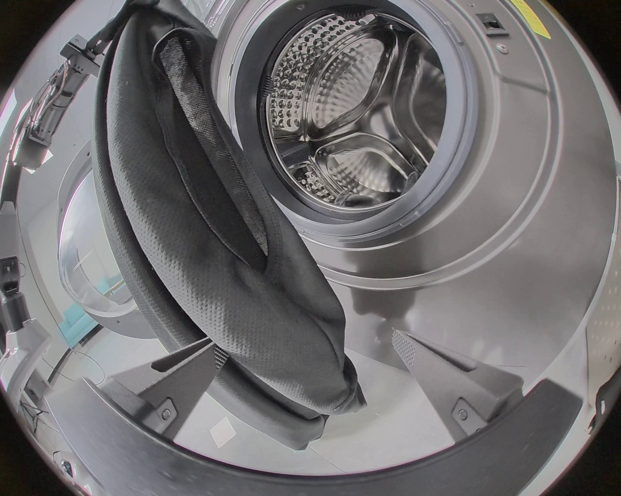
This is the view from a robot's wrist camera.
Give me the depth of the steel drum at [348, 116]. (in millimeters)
Roughly 367 millimeters.
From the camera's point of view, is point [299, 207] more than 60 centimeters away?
No
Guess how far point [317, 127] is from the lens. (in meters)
Estimated at 0.449 meters.
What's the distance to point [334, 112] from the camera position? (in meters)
I'd say 0.388 meters.
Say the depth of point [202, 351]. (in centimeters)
Approximately 6.2 centimeters.
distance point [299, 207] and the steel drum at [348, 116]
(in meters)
About 0.313 meters.
